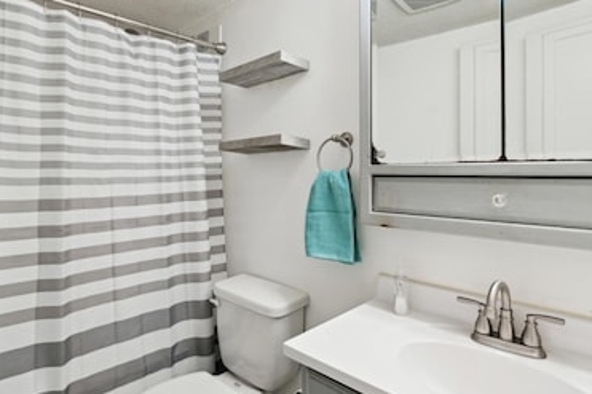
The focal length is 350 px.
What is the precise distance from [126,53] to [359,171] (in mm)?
1130

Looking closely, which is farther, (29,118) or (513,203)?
(29,118)

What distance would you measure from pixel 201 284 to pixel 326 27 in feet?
4.18

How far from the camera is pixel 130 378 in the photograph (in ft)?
4.81

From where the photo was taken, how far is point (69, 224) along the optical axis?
1.28m

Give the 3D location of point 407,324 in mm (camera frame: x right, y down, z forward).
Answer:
(325, 375, 1110)

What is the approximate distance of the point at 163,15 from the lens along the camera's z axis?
6.16 feet

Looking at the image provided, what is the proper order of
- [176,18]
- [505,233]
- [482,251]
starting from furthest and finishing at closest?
1. [176,18]
2. [482,251]
3. [505,233]

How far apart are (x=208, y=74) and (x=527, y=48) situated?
1355mm

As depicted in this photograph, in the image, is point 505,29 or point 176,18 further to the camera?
point 176,18

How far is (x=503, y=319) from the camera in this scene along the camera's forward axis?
0.99m

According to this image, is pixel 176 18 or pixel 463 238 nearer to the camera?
pixel 463 238

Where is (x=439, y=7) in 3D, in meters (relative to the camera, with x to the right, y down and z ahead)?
(0.43, -0.59, 1.08)

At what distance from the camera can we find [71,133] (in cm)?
130

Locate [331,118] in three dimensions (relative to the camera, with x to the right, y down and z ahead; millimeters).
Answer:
(128, -319, 1388)

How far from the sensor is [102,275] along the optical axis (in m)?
1.38

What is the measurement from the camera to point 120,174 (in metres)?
1.44

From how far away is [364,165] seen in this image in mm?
1193

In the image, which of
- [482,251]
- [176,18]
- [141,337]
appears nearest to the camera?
[482,251]

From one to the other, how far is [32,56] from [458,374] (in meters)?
1.73

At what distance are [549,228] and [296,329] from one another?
960mm

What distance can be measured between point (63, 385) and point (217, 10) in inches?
72.4

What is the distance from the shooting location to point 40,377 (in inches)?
49.0
